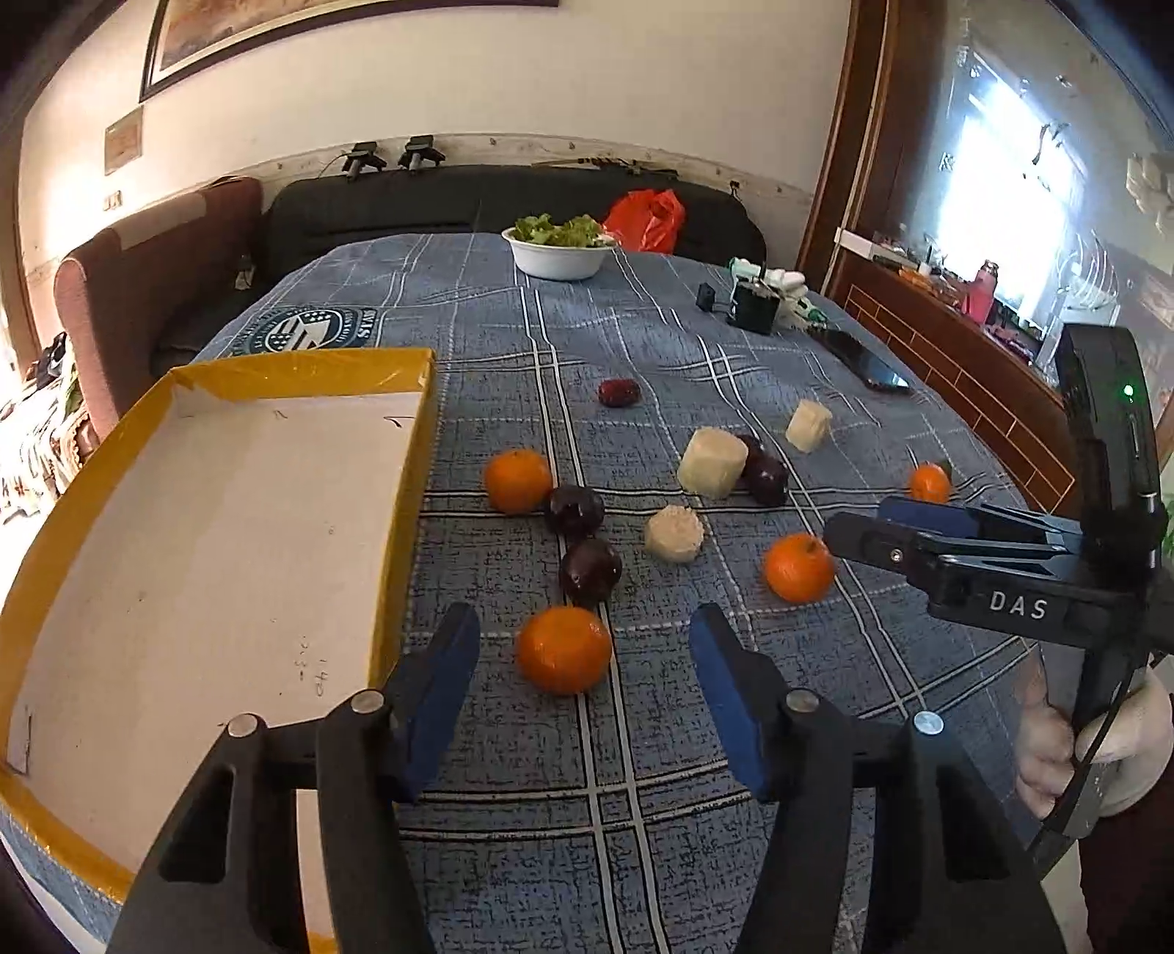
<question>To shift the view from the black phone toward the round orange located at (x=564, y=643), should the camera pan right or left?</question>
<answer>Left</answer>
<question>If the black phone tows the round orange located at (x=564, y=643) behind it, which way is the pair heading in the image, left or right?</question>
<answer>Right</answer>
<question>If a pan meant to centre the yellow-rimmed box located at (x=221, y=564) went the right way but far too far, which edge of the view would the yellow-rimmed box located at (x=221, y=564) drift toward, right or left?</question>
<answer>Right</answer>
